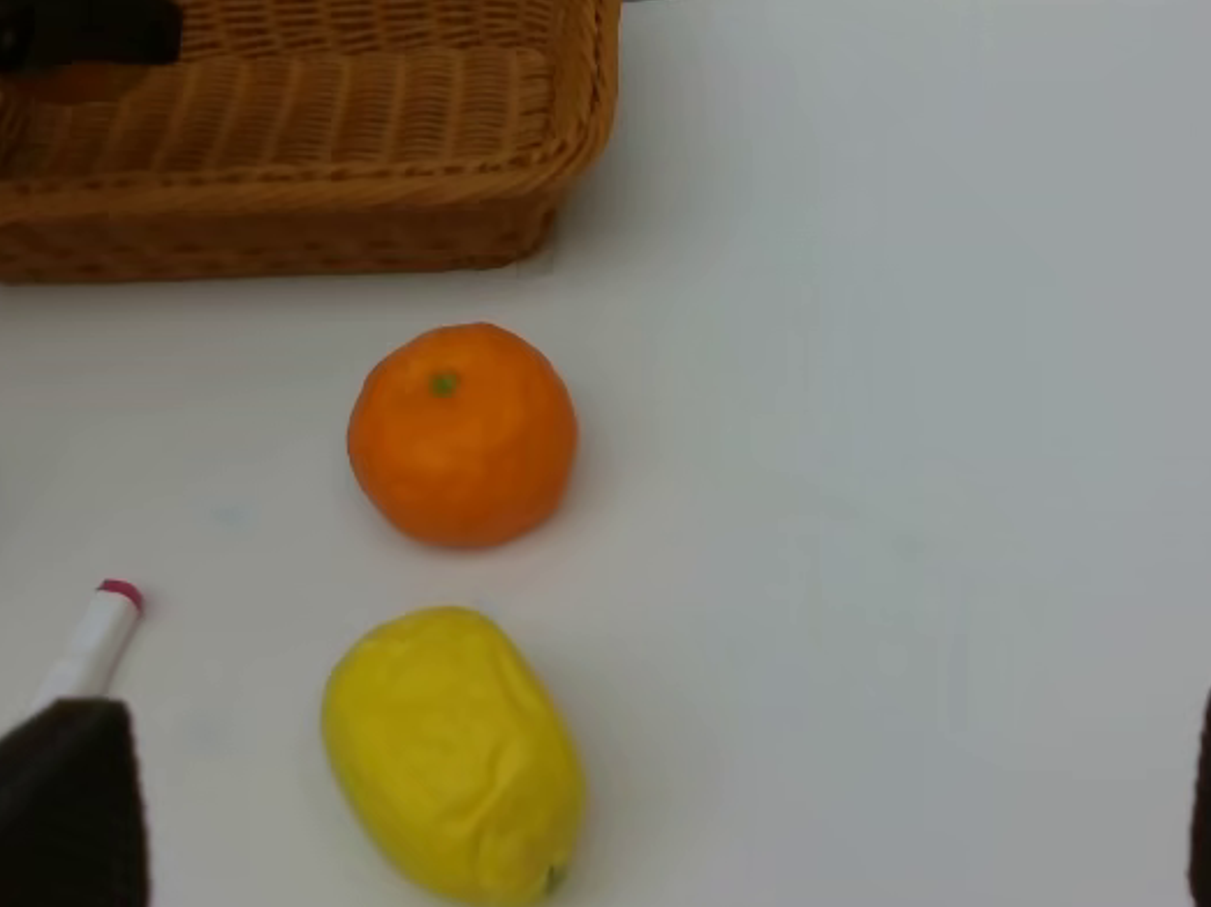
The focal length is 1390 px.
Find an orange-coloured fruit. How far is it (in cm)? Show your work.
Position in the image: (466, 419)
Opposite edges: (364, 488), (563, 388)
Apparent size = √((563 - 364)² + (488 - 388)²) = 223 px
Actual size ≈ 6.9 cm
Distance from the camera = focal length · actual size / apparent size = 1390 · 6.9 / 223 = 43.0 cm
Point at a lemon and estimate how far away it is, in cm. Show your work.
Position in the image: (454, 762)
Opposite edges: (378, 627), (537, 899)
Apparent size = √((537 - 378)² + (899 - 627)²) = 315 px
Actual size ≈ 8.1 cm
Distance from the camera = focal length · actual size / apparent size = 1390 · 8.1 / 315 = 35.7 cm
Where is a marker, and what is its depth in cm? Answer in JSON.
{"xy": [84, 669], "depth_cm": 42.4}
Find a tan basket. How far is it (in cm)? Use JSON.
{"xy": [387, 98], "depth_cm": 62.3}
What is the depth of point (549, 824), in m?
0.350
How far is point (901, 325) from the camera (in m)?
0.507
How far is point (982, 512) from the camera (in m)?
0.447
